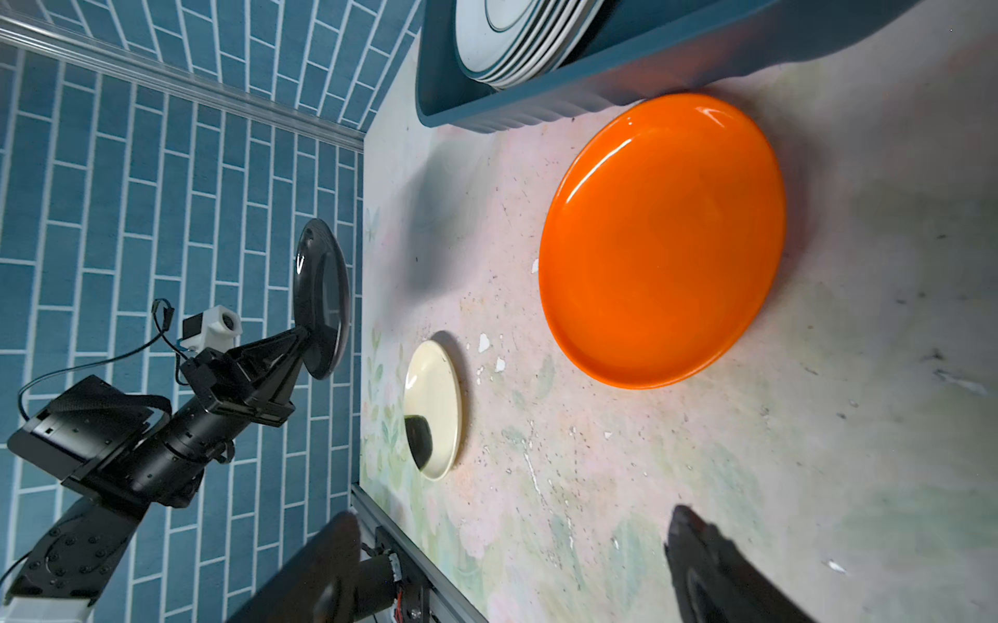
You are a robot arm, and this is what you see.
What's the spacing between the jaw tips and the orange plate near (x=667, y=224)? (Unit: centimetres) Round it.
=> approx. 17 cm
By how much should the gripper move forward to bring its tips level with the dark teal plastic bin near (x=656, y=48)? (Unit: centimetres) Round it.
=> approx. 10 cm
Which way should I jog the tool to line it up with the dark teal plastic bin, left or right?
=> right
